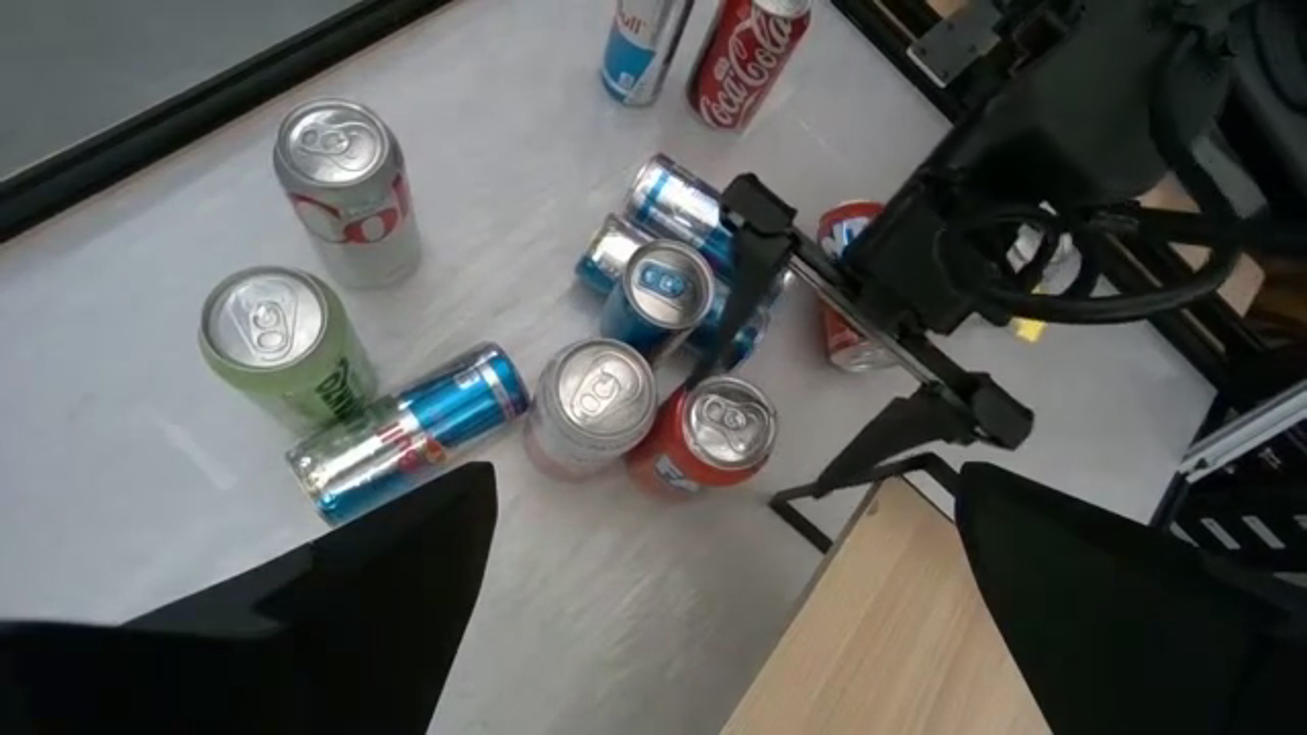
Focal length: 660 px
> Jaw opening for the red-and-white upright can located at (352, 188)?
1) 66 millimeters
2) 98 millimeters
1) 66 millimeters
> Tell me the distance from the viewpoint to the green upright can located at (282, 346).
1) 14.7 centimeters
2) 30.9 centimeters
2) 30.9 centimeters
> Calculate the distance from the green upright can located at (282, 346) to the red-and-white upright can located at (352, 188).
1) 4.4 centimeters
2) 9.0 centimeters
2) 9.0 centimeters
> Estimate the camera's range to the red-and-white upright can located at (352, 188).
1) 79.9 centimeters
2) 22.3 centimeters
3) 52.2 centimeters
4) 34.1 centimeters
4) 34.1 centimeters
